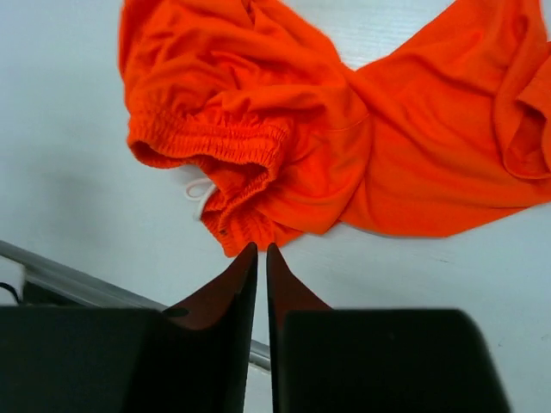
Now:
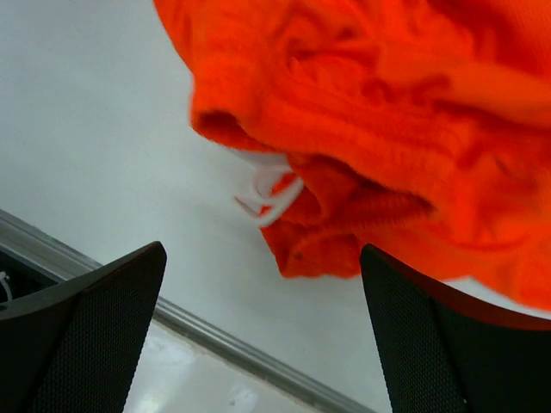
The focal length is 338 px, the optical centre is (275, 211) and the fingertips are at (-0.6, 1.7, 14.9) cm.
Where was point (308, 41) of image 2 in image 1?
[192, 103]
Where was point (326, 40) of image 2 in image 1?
[203, 100]
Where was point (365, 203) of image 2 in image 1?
[249, 185]
